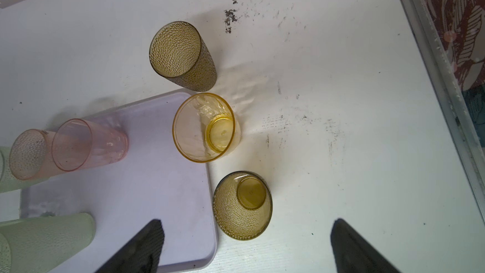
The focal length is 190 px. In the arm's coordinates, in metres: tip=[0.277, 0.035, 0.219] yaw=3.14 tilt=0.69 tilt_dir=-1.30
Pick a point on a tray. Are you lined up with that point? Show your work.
Tray: pixel (155, 184)
Where the gripper would land if it went straight down: (269, 189)
Offset right in the image ≈ -0.206 m
Offset up in the image ≈ -0.005 m (measured in the arm's xy plane; from this camera angle, the point appears above the landing spot)
Image right, in the arm's axes = (cos(yaw), sin(yaw)) = (cos(3.14), sin(3.14)) = (-1.000, 0.002)
Image up, in the arm's axes = (-sin(yaw), cos(yaw)) = (-0.002, -1.000)
Move = offset right × image right + offset up × image up = -0.206 × (-1.000, 0.002) + (-0.005) × (-0.002, -1.000) = (0.206, 0.005) m
Goal = tip + move = (0.277, 0.035) + (0.206, 0.005) = (0.483, 0.040) m
Distance to move = √(0.206² + 0.005²) = 0.206 m
Lined up (within 0.02 m)? 0.206 ≥ 0.02, so no
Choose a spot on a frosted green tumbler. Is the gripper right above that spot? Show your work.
Frosted green tumbler: pixel (25, 246)
Where the gripper would land if it went straight down: (269, 189)
Offset right in the image ≈ -0.306 m
Offset up in the image ≈ -0.064 m
Image right, in the arm's axes = (cos(yaw), sin(yaw)) = (cos(3.14), sin(3.14)) = (-1.000, 0.002)
Image up, in the arm's axes = (-sin(yaw), cos(yaw)) = (-0.002, -1.000)
Move = offset right × image right + offset up × image up = -0.306 × (-1.000, 0.002) + (-0.064) × (-0.002, -1.000) = (0.306, 0.063) m
Goal = tip + move = (0.277, 0.035) + (0.306, 0.063) = (0.583, 0.098) m
Distance to move = √(0.306² + 0.063²) = 0.312 m
Lined up (within 0.02 m)? 0.312 ≥ 0.02, so no
